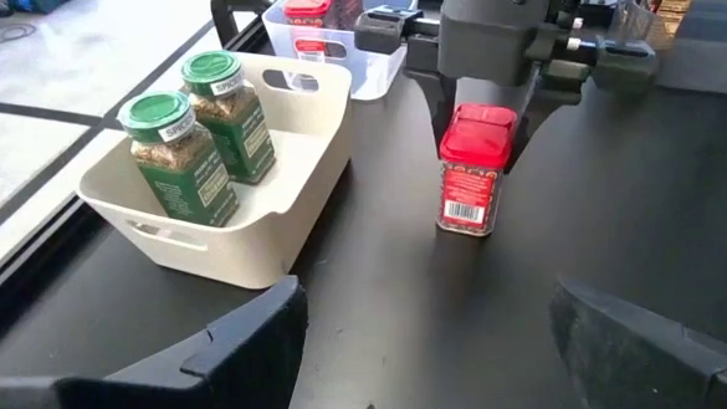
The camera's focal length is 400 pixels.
1. Up or down, and how much, to bring the fingers in line with the red-lidded boxy spice container at (x=479, y=136) in the wrist camera picture? Tell me briefly.
A correction of 1.9 cm up.
2. How far in the gripper's pointing direction does the red-lidded boxy spice container at (x=479, y=136) lie beyond the fingertips? Tell me briefly.
About 19.1 cm, forward only.
3. Estimate how far the red-lidded boxy spice container at (x=479, y=136) sits to the left or right of the gripper tips. Tell me briefly.
5.1 cm to the right or so.
